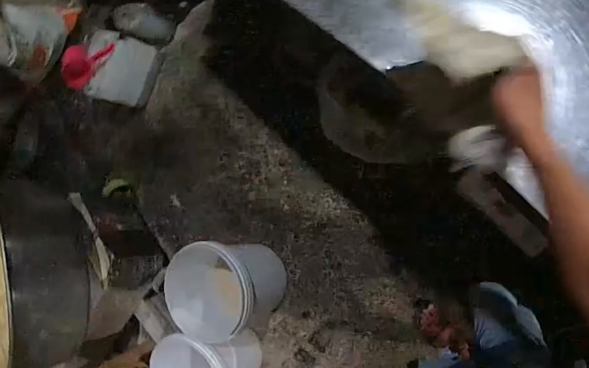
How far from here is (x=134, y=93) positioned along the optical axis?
1.569m

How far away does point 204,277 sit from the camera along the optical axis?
1239 mm

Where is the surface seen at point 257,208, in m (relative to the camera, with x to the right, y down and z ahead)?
(-0.136, 0.086, 1.463)

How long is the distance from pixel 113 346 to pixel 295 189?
1049 mm

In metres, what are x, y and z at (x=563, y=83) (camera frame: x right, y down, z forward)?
(0.373, -0.157, 0.474)

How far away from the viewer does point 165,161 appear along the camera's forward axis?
1625 mm

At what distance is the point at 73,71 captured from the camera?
1421mm

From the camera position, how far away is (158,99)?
1.641 m

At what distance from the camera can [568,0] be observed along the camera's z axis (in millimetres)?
476

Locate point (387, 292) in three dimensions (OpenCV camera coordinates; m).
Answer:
(0.300, 0.354, 1.263)

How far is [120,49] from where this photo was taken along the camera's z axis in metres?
1.422

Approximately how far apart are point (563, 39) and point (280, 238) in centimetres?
113.0

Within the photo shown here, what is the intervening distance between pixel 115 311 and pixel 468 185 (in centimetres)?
127.9

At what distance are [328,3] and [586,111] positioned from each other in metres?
0.428

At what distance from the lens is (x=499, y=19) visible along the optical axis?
516mm

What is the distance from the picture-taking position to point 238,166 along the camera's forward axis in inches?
59.06
